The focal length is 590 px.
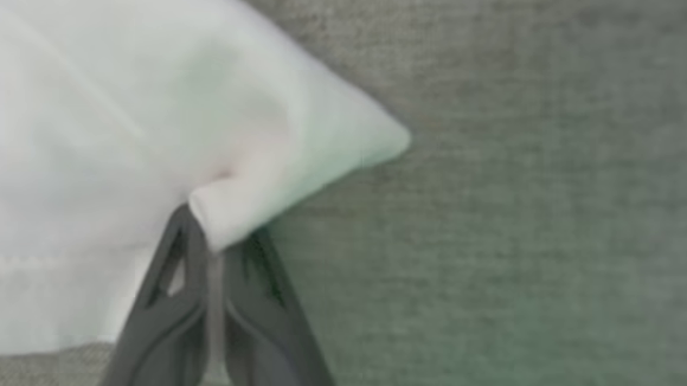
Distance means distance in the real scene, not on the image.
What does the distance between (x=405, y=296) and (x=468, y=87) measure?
35 millimetres

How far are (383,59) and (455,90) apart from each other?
1.2 cm

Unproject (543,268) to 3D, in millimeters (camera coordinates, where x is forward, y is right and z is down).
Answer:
(101, 31, 12)

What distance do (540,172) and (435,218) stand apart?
0.056 ft

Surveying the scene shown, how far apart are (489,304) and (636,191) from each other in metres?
0.028

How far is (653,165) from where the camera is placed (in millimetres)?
98

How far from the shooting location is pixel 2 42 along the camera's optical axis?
9.2 centimetres

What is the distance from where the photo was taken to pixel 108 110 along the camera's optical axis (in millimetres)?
97

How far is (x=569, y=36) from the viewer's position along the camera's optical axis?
0.096 meters

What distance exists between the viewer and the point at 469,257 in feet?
0.330

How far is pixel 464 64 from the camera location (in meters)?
0.096

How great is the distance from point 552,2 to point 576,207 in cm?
3.1

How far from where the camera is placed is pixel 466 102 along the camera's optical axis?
0.097 meters

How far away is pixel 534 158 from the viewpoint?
98 mm

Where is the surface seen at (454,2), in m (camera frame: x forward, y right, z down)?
(0.095, 0.017, -0.029)

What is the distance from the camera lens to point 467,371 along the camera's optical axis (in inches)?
4.06

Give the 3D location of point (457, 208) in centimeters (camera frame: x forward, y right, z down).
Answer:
(10.0, 1.8, 0.2)

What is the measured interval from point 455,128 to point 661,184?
0.031 meters
